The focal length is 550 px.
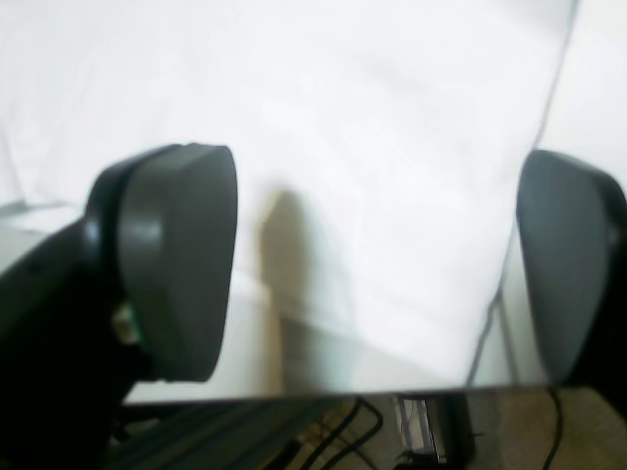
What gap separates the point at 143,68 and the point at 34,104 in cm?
4.3

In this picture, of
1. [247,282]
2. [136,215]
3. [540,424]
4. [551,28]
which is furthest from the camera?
[540,424]

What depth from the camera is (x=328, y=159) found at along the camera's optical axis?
0.13 m

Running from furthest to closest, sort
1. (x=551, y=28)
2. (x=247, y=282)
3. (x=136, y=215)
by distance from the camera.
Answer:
1. (x=247, y=282)
2. (x=551, y=28)
3. (x=136, y=215)

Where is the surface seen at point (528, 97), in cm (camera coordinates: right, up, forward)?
(4.4, 2.8, 10.8)

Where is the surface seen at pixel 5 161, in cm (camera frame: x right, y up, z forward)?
(-9.6, 2.3, 18.5)

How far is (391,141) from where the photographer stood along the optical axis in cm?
12.3

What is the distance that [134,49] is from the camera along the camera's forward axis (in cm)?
15.5

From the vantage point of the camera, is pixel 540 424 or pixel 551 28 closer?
pixel 551 28

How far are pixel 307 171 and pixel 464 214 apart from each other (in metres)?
0.04

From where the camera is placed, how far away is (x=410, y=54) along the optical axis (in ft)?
0.39

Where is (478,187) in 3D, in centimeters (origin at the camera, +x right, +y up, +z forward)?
(3.6, 1.0, 11.5)

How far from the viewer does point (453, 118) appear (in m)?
0.12

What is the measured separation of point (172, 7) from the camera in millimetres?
147

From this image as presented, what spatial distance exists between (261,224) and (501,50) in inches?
2.77

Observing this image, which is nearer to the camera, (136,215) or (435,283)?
(136,215)

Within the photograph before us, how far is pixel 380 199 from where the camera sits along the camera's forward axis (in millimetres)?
125

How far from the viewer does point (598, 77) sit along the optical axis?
4.05 inches

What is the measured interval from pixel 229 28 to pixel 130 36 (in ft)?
0.11

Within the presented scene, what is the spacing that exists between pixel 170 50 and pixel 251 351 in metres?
0.08

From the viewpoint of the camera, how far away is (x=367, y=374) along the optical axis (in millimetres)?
133

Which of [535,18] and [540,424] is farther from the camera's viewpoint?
[540,424]

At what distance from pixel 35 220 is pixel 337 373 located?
0.368 feet
